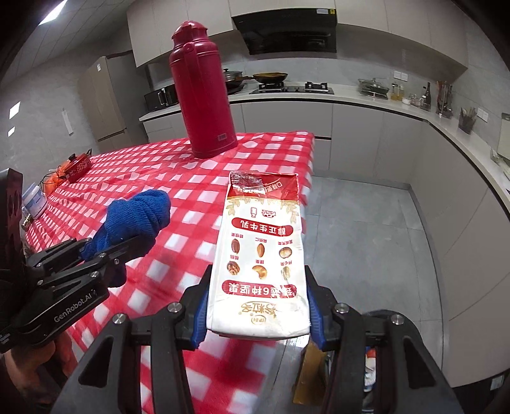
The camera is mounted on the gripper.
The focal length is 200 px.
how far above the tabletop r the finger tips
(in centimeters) 9.5 centimetres.
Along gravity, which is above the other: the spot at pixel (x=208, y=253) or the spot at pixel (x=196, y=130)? The spot at pixel (x=196, y=130).
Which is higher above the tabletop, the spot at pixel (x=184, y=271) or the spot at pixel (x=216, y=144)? The spot at pixel (x=216, y=144).
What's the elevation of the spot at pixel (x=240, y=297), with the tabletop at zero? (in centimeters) 12.5 centimetres.
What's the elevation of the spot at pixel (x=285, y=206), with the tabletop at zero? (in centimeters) 12.9 centimetres.
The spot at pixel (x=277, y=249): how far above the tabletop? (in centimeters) 12.4 centimetres.
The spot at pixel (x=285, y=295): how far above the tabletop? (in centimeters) 12.1 centimetres.
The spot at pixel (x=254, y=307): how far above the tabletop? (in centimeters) 12.3 centimetres.
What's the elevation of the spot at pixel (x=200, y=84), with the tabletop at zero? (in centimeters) 19.3 centimetres.
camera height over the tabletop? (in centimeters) 21.2 centimetres.
